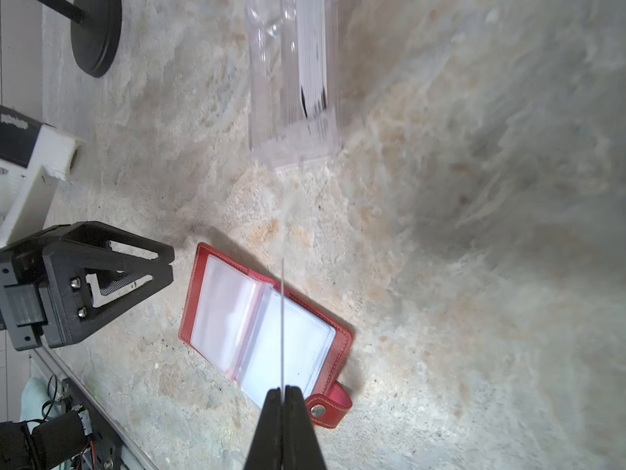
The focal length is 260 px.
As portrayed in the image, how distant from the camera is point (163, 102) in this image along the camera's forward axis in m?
0.293

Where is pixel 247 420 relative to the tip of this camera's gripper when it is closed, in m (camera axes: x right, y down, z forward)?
(-0.051, 0.110, 0.148)

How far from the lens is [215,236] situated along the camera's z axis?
0.255m

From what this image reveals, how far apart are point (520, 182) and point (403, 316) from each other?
0.093m

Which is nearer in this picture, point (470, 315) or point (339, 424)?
point (470, 315)

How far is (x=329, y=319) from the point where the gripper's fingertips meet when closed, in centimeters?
11.1

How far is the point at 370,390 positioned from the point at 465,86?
187mm

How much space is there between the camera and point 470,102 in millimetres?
164

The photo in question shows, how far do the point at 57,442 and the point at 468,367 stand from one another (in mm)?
547

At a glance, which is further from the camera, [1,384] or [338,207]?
[1,384]

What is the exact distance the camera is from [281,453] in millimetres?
64

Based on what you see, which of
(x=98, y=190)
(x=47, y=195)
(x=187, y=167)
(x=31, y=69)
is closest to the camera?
(x=47, y=195)

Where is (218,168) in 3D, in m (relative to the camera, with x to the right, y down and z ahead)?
(-0.093, -0.060, 0.253)

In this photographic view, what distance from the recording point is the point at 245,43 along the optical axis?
0.238 m

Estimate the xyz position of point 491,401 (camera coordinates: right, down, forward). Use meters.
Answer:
(0.100, 0.089, 0.157)

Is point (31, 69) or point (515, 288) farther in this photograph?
point (31, 69)

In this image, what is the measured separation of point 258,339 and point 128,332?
244 mm

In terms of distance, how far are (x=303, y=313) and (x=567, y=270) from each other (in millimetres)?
153

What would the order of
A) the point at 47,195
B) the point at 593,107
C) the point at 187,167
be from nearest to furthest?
the point at 593,107
the point at 47,195
the point at 187,167

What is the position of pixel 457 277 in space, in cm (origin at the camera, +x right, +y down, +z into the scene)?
(8.4, 2.4, 16.5)

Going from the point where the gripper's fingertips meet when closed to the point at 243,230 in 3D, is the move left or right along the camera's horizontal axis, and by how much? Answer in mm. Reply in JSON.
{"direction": "left", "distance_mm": 54}

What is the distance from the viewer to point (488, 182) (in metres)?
0.160

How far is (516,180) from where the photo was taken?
154 millimetres

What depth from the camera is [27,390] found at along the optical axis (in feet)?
1.546

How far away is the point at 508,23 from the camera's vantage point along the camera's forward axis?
0.516ft

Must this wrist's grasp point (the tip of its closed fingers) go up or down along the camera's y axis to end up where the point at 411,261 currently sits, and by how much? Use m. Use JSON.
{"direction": "up", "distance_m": 0.040}

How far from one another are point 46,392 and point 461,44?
80.3 cm
